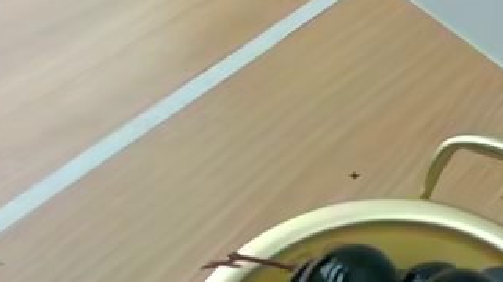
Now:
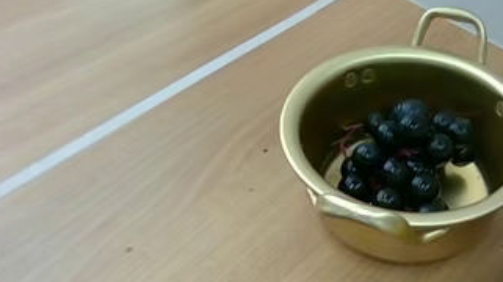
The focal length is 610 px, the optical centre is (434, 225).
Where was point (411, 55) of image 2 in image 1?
[413, 222]
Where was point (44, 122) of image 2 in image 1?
out of view
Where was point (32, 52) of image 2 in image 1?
out of view
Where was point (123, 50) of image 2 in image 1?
out of view
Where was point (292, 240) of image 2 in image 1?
out of view
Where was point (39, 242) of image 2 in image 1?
out of view
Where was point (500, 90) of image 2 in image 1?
out of view
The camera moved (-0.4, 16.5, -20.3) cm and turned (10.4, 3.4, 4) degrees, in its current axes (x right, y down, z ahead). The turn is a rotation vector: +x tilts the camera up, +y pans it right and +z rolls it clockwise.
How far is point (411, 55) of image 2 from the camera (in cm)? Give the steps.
Match in image 1: (413, 222)
Lens distortion: small
Without the rotation = (413, 222) rotated by (-10.4, -3.4, -4) degrees = (380, 337)
Shift in y = 337 - 55 = 282 px
Pixels from centre = 337 - 225 = 112 px
Depth = (focal length × move down - pixels from centre × move ahead) / shift = (610 × 16.5 - 112 × (-20.3)) / 282 = (10065 - (-2273.6)) / 282 = 12338.6 / 282 = 43.8 cm
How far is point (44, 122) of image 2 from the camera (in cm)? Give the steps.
Match in image 1: out of view, so can't triangulate
Estimated depth ≈ 45.5 cm
